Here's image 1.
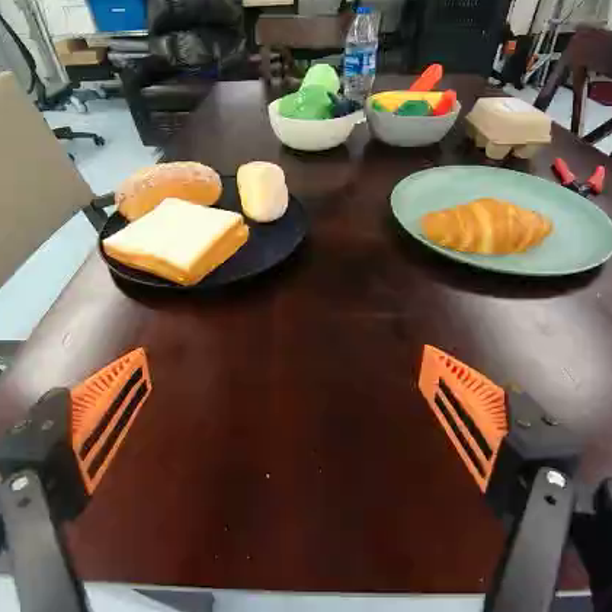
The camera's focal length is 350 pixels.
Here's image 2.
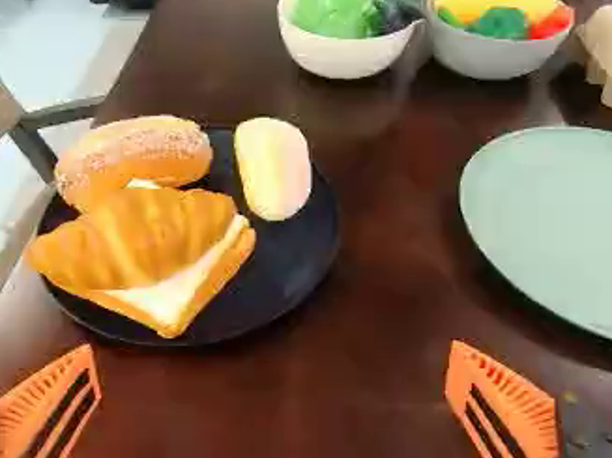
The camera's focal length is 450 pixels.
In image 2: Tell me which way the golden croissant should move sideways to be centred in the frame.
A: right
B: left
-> A: right
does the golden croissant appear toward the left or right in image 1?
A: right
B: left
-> A: right
